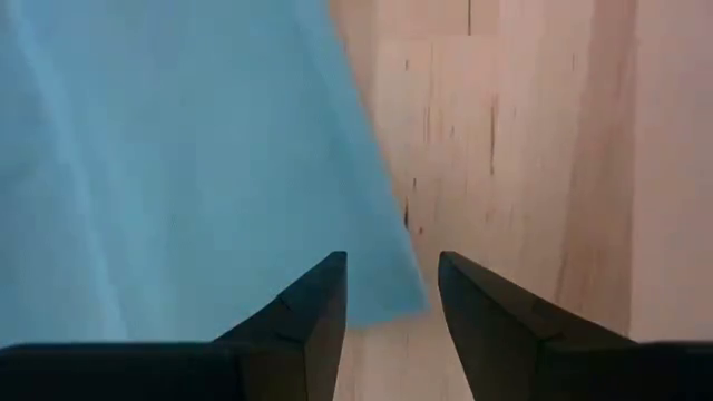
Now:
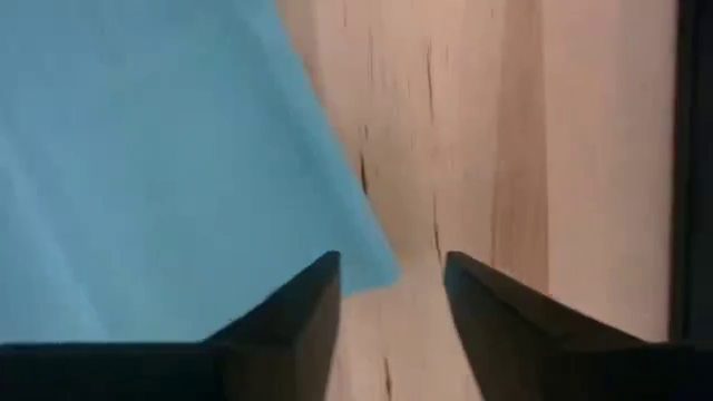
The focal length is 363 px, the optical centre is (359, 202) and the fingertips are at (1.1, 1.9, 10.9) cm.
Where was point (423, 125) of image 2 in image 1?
[481, 179]
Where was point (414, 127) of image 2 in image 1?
[470, 180]
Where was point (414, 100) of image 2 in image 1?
[473, 155]
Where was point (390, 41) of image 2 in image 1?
[452, 93]
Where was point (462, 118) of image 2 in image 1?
[527, 178]
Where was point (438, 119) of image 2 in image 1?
[498, 175]
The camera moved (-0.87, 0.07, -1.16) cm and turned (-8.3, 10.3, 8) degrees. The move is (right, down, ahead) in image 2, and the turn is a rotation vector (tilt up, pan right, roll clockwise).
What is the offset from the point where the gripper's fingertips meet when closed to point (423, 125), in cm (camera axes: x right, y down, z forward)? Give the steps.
In image 1: (481, 179)
Lens distortion: small
Corrected for the turn = (481, 179) rotated by (8.3, -10.3, -8) degrees = (406, 115)
Shift in x = 406 − 423 = -17 px
Pixels from centre = 406 − 359 = 47 px
Depth = (focal length × move right − pixels from centre × move ahead) / shift = (363 × (-0.87) − 47 × (-1.16)) / (-17) = (-315.81 − (-54.52)) / (-17) = -261.29 / (-17) = 15.4 cm
Right of the camera = (x − centre x) × depth / focal length = (423 − 359) × 15.4 / 363 = 2.7 cm
Down from the camera = (y − centre y) × depth / focal length = (125 − 202) × 15.4 / 363 = -3.3 cm
From the fingertips = (right, down, depth) − fingertips = (2.7, -3.3, 15.4) − (1.1, 1.9, 10.9) = (1.6, -5.2, 4.5) cm
Between the fingers? no
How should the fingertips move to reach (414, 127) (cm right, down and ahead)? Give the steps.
In image 1: (470, 180)
Lens distortion: small
Corrected for the turn = (470, 180) rotated by (8.3, -10.3, -8) degrees = (396, 118)
Shift in x = 396 − 414 = -18 px
Pixels from centre = 396 − 359 = 37 px
Depth = (focal length × move right − pixels from centre × move ahead) / shift = (363 × (-0.87) − 37 × (-1.16)) / (-18) = (-315.81 − (-42.92)) / (-18) = -272.89 / (-18) = 15.2 cm
Right of the camera = (x − centre x) × depth / focal length = (414 − 359) × 15.2 / 363 = 2.3 cm
Down from the camera = (y − centre y) × depth / focal length = (127 − 202) × 15.2 / 363 = -3.1 cm
From the fingertips = (right, down, depth) − fingertips = (2.3, -3.1, 15.2) − (1.1, 1.9, 10.9) = (1.2, -5.0, 4.3) cm
Between the fingers? no
